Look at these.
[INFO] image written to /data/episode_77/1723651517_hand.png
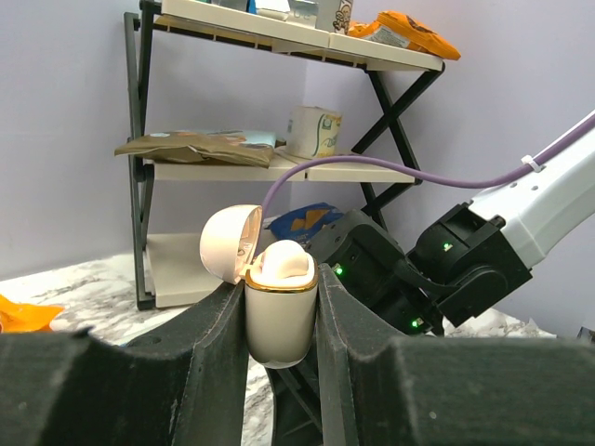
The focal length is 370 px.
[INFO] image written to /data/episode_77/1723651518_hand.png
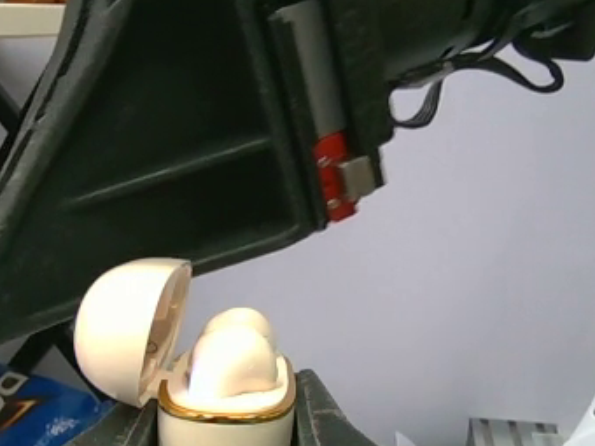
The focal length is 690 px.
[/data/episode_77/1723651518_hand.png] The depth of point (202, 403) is 104 mm.
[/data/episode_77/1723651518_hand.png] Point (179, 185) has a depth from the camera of 152 mm.
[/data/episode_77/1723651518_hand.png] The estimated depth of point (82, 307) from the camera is 110 mm.
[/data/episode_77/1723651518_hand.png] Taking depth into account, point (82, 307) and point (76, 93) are 49 mm apart.
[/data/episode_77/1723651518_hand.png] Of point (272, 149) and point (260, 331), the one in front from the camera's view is point (260, 331).
